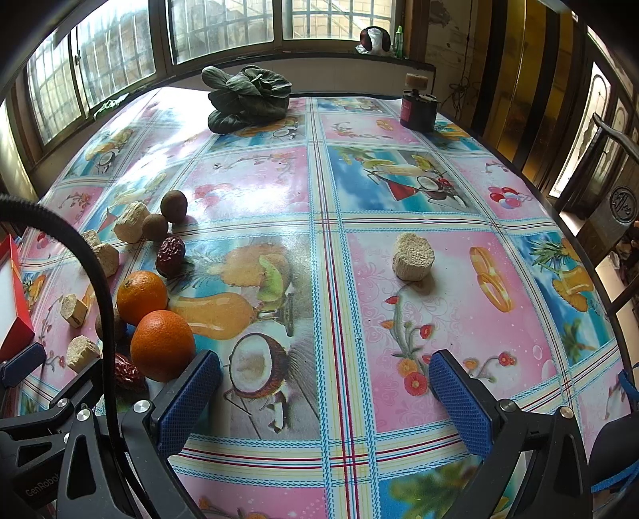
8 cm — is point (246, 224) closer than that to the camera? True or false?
False.
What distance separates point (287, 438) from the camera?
9.2 cm.
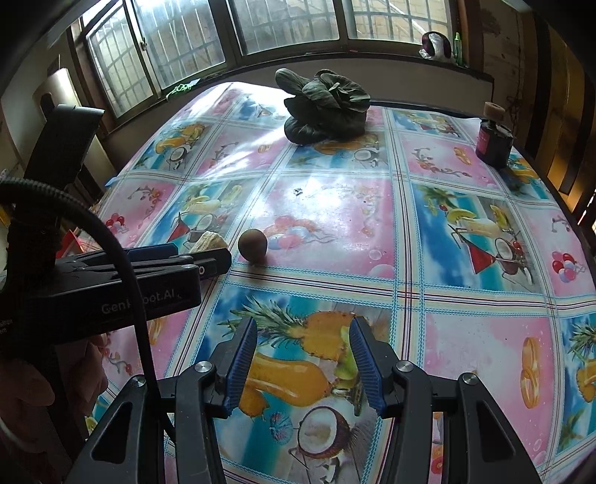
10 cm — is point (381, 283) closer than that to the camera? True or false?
False.
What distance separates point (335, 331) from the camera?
14.2 cm.
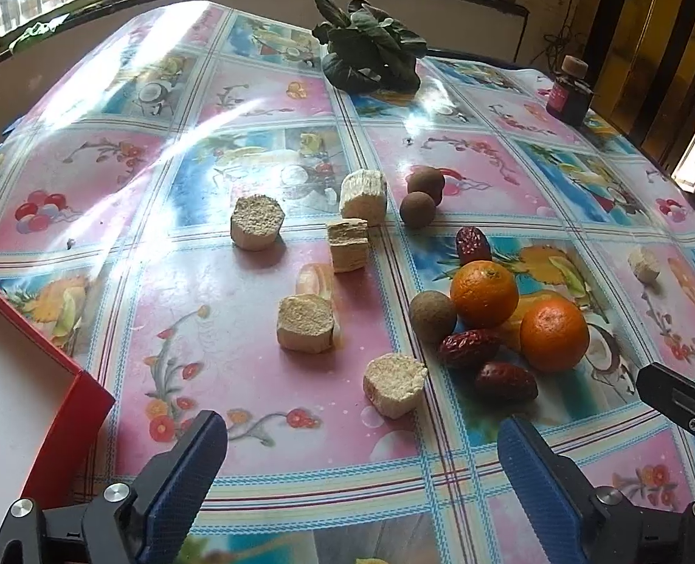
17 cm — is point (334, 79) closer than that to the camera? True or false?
False.
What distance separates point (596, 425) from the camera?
14.4 cm.
